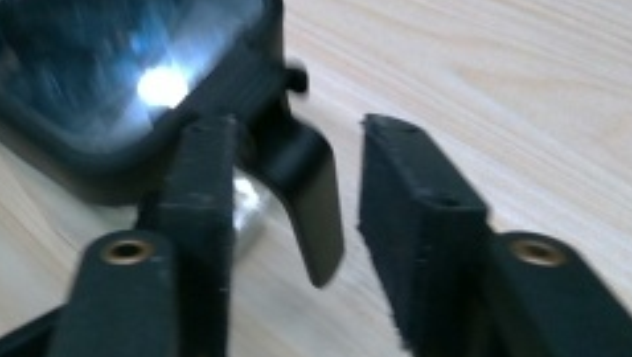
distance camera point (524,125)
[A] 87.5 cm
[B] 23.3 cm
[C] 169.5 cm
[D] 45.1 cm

B

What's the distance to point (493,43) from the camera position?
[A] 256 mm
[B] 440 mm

A

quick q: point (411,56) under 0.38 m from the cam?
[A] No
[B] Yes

B

